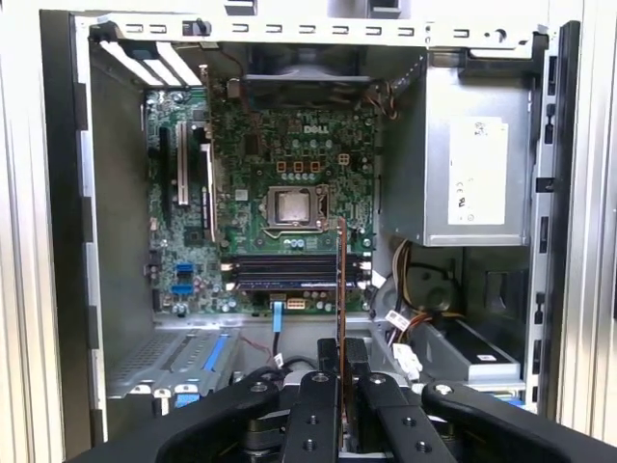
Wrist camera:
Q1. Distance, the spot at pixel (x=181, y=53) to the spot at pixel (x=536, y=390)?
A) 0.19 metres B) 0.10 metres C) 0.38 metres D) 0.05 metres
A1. C

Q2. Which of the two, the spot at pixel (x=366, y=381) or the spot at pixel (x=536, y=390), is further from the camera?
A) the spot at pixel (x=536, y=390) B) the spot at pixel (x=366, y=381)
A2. A

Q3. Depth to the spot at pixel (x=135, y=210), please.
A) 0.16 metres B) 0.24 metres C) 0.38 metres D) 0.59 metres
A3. C

